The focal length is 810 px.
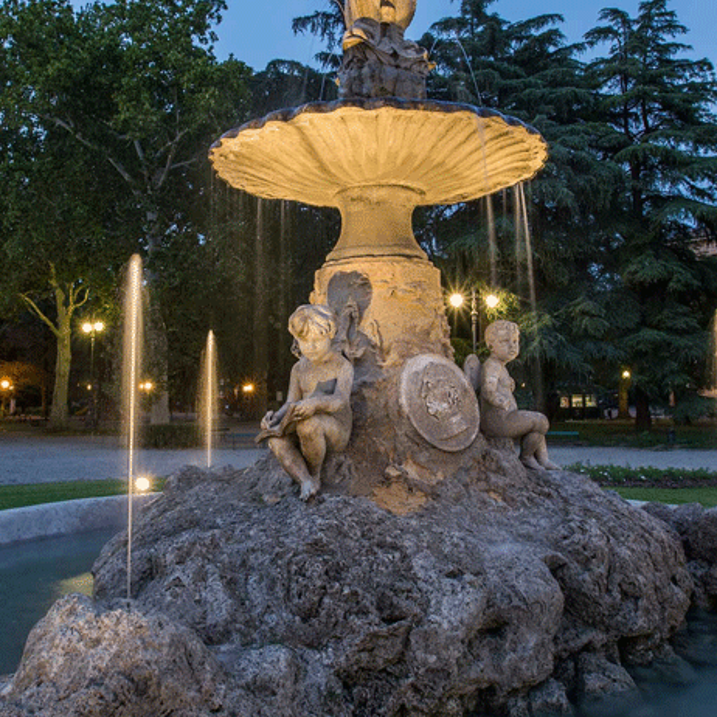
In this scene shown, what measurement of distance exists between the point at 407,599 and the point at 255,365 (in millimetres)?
25522

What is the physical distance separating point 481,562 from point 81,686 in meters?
2.11

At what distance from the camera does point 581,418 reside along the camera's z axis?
3654cm

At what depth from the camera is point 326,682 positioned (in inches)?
143

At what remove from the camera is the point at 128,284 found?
864 inches

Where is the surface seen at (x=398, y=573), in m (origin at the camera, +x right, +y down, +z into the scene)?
(0.19, 1.04, 4.01)

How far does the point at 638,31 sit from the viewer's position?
24.9 metres

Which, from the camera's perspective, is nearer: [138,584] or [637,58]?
[138,584]

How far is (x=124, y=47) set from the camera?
2041 cm

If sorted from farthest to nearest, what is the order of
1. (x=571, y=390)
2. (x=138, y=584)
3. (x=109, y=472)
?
(x=571, y=390)
(x=109, y=472)
(x=138, y=584)

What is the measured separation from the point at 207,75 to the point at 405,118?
16.6 m

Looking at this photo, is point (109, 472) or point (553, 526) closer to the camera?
point (553, 526)

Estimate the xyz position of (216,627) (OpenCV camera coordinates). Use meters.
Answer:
(-0.67, 1.26, 3.88)

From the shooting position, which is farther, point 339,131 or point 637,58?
point 637,58

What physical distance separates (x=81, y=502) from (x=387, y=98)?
5.60 meters

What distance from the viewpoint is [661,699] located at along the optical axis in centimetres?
424

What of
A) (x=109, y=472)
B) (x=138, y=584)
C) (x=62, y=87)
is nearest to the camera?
(x=138, y=584)

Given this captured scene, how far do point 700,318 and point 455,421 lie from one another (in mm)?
20910

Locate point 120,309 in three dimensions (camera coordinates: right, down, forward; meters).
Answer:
(-6.98, -1.45, 23.71)

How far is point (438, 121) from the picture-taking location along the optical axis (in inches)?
195

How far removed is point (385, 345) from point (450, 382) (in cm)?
53

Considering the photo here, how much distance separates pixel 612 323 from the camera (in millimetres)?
23163

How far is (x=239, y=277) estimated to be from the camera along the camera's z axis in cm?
2269
